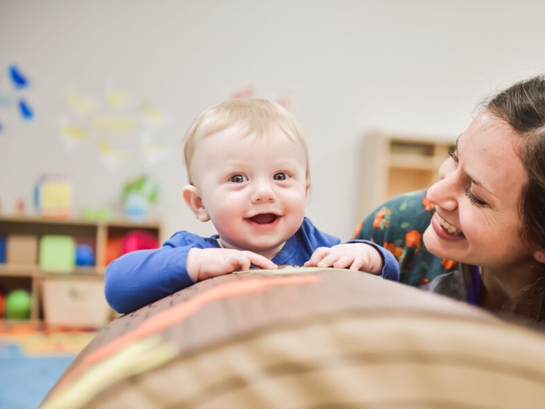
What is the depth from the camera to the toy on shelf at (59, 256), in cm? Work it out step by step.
Edge pixels: (57, 235), (57, 272)
Physical span parallel to the image plane ~ 23.3 cm
Apparent span = 272 - 235 = 37 px
Focal length ~ 590 px
Depth = focal length * physical span / apparent span = 590 * 23.3 / 37 = 371.5 cm
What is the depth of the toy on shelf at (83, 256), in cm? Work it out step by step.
Edge pixels: (85, 243), (85, 267)
Physical span parallel to the image plane ~ 14.9 cm
Apparent span = 267 - 243 = 24 px
Depth = focal length * physical span / apparent span = 590 * 14.9 / 24 = 366.3 cm
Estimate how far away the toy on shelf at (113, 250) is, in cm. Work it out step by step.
Edge pixels: (109, 237), (107, 265)
Physical span parallel to the image plane ~ 18.2 cm
Apparent span = sqrt((109 - 107)**2 + (265 - 237)**2) = 28 px
Depth = focal length * physical span / apparent span = 590 * 18.2 / 28 = 383.5 cm
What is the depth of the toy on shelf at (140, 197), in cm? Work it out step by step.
Edge pixels: (140, 174), (140, 219)
Physical span parallel to the image plane ~ 29.7 cm
Apparent span = 219 - 174 = 45 px
Depth = focal length * physical span / apparent span = 590 * 29.7 / 45 = 389.4 cm
